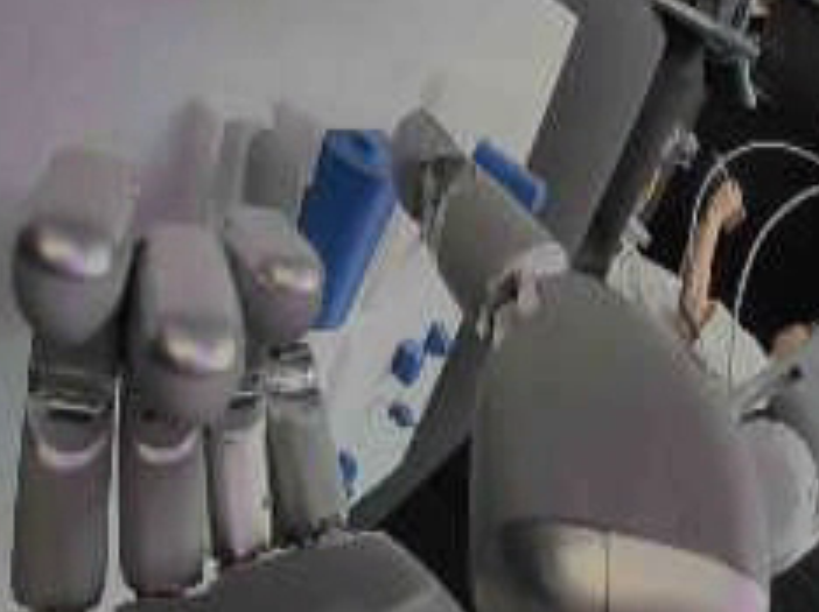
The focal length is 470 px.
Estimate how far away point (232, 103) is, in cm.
13.2
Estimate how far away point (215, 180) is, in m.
0.140
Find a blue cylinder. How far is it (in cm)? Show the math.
Pixel: (348, 201)
Endpoints: (302, 215), (379, 240)
Apparent size = √((379 - 302)² + (240 - 215)²) = 81 px
Physical size ≈ 2.6 cm
Distance = focal length × physical size / apparent size = 470 × 2.6 / 81 = 15.1 cm
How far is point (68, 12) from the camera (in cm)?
8.8
